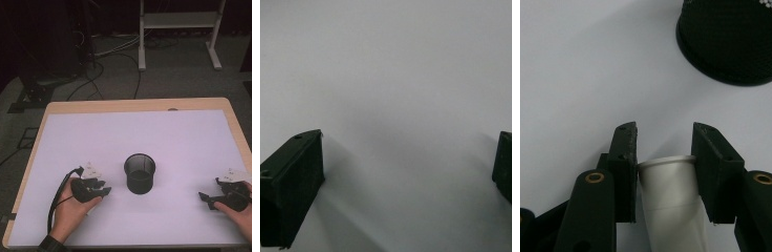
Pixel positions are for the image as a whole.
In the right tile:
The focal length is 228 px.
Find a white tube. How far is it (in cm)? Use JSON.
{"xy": [669, 194], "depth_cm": 8.1}
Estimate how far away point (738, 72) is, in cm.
14.2
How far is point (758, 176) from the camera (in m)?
0.07
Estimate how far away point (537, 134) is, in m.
0.13
